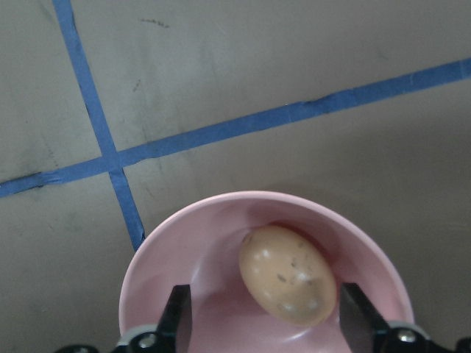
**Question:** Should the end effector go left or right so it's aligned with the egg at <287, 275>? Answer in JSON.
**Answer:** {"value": "right"}

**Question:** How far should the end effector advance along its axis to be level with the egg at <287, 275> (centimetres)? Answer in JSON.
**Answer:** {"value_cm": 0.9}

